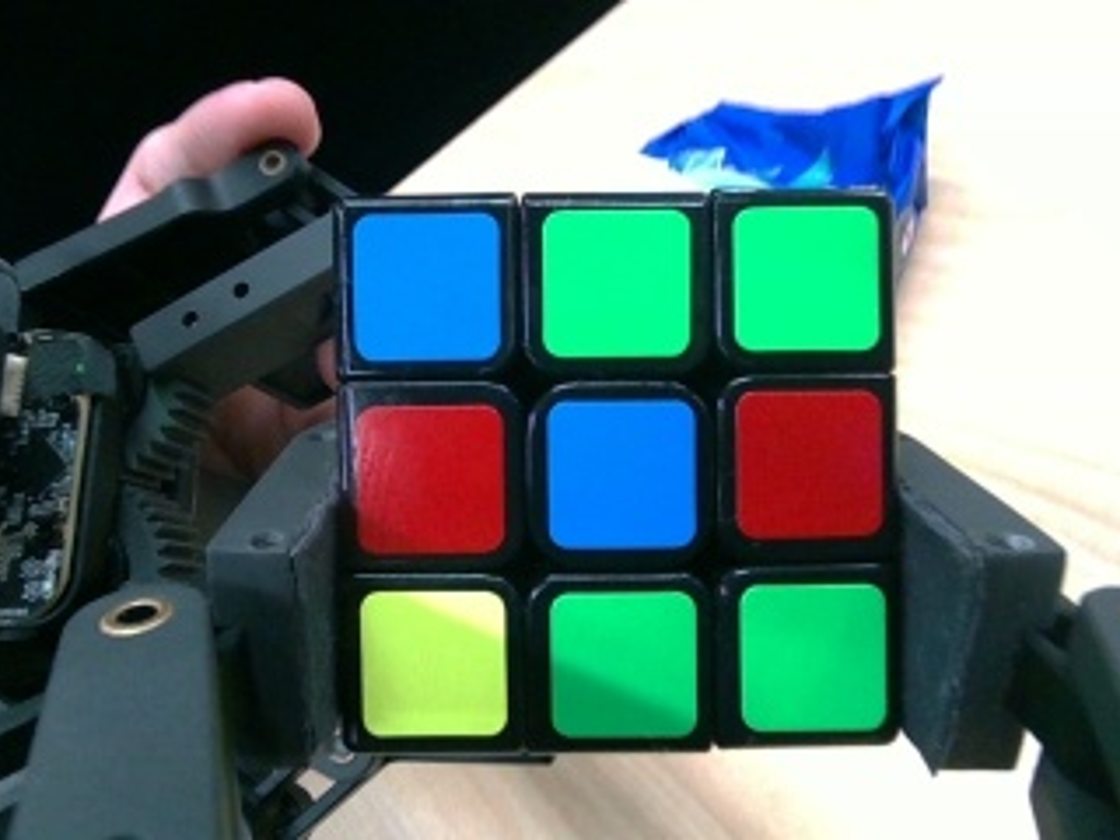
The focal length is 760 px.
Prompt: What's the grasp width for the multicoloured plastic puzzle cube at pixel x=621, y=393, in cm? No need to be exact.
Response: 6 cm

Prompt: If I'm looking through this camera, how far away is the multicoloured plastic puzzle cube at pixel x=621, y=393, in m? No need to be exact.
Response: 0.08 m

